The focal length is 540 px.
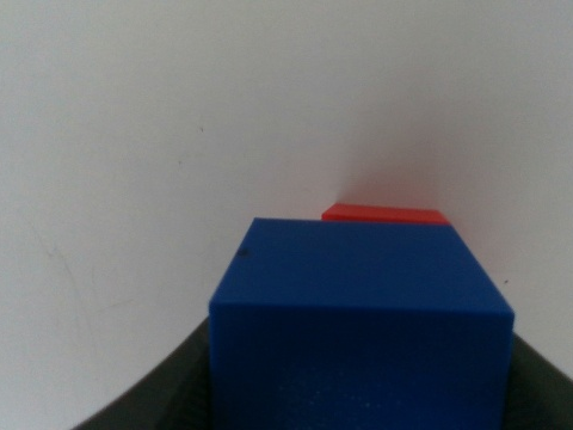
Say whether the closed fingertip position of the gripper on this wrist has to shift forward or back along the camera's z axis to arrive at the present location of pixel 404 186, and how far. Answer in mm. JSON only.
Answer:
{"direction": "forward", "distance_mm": 107}

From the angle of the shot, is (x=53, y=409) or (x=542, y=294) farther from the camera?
(x=53, y=409)

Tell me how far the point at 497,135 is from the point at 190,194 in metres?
0.131

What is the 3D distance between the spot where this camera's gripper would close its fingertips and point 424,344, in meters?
0.026

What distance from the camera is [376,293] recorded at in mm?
102

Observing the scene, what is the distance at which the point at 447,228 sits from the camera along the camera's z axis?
0.453 ft

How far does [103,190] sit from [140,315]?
0.187ft

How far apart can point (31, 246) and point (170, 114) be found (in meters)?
0.087

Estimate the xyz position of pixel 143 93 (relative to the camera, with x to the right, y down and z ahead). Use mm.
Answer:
(-60, -51, 232)

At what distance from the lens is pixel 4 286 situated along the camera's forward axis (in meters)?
0.253

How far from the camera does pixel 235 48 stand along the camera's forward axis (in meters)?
0.225

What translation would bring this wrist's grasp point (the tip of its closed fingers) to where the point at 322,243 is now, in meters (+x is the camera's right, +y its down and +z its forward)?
(-0.005, -0.025, 0.011)

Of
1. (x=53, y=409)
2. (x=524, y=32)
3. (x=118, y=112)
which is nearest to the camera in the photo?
(x=524, y=32)

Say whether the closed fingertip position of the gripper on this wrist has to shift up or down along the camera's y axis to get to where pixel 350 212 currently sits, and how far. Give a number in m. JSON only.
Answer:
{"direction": "up", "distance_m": 0.033}

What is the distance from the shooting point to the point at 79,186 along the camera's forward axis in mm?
241

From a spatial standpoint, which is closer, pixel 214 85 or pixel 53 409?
pixel 214 85

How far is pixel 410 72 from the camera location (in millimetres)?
219

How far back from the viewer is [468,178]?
0.222 meters

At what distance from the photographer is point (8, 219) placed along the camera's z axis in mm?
249

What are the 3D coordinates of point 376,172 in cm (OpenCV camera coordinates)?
(3.8, -1.8, 22.5)

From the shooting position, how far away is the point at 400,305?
97 mm

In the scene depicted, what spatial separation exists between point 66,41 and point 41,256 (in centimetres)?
9.4

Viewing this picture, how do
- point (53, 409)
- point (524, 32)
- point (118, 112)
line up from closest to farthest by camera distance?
point (524, 32)
point (118, 112)
point (53, 409)

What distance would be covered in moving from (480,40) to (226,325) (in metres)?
0.174

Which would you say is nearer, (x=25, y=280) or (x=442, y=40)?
(x=442, y=40)

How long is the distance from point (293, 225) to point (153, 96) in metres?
0.118

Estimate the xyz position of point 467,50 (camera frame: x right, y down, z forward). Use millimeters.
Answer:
(74, -67, 217)
